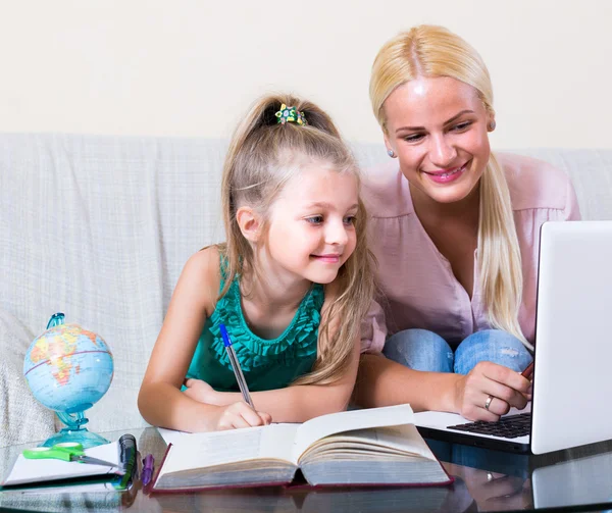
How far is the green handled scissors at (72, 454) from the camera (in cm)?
87.9
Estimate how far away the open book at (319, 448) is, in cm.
79.1
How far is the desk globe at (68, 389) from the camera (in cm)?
103.6
